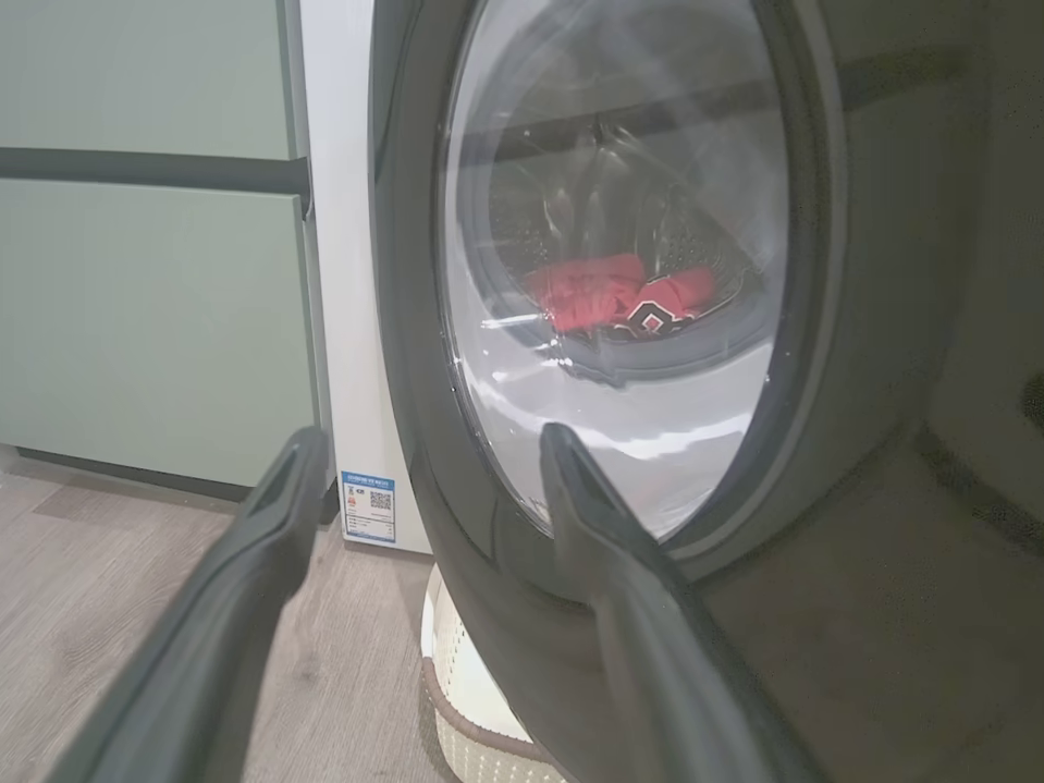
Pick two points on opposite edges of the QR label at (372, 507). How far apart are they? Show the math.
Real size ≈ 7.2 cm
Endpoints: (343, 509), (396, 507)
Apparent size = √((396 - 343)² + (509 - 507)²) = 53 px
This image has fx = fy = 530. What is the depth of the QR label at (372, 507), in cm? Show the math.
Depth = focal length × real size / apparent size = 530 × 7.2 / 53 = 72.0 cm
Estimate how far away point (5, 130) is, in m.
0.53
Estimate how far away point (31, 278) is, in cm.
62.7
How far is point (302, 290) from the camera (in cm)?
56.6
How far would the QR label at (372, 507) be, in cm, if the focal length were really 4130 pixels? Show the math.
Depth = focal length × real size / apparent size = 4130 × 7.2 / 53 = 561.1 cm
